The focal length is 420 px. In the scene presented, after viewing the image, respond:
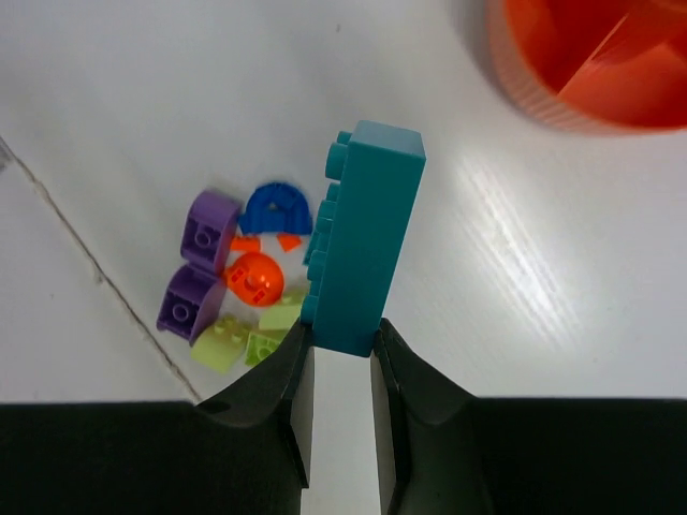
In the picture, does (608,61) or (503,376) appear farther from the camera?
(503,376)

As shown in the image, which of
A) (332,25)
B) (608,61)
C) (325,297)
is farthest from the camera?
(332,25)

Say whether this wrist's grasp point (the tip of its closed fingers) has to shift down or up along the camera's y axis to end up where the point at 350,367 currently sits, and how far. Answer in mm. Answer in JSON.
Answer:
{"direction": "down", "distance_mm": 66}

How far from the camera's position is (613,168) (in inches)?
11.14

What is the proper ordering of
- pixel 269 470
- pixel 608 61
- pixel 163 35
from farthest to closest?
1. pixel 163 35
2. pixel 608 61
3. pixel 269 470

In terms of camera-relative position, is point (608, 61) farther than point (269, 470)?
Yes

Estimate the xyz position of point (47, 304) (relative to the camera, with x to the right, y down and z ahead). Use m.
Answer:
(-0.283, 0.039, 0.390)

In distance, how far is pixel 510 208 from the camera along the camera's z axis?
301 mm

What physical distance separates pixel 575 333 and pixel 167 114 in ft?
1.169

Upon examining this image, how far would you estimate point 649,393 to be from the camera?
1.028 ft

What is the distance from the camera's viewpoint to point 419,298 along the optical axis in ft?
1.082

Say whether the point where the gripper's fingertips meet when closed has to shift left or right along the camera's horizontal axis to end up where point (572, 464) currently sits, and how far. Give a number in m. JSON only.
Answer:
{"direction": "right", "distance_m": 0.019}

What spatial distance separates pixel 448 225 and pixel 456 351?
0.100 metres

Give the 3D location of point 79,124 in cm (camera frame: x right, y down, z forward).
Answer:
(-22.6, -11.5, 34.8)

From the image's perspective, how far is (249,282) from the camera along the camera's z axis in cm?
34.8

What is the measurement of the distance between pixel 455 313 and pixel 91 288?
320 millimetres

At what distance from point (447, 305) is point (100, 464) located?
0.310 metres

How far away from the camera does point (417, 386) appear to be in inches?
3.31

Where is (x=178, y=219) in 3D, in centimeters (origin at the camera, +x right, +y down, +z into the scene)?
(-14.4, -3.6, 35.1)

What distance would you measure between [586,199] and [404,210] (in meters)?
0.234

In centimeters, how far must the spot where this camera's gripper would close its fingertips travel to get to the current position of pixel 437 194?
18.7

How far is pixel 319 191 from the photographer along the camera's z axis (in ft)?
1.064

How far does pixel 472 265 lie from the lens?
1.037 ft

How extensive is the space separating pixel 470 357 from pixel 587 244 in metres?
0.120

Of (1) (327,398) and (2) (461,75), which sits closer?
(2) (461,75)

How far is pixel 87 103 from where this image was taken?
342mm

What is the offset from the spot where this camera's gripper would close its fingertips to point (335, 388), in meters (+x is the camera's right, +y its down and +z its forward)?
(-0.011, 0.087, 0.213)
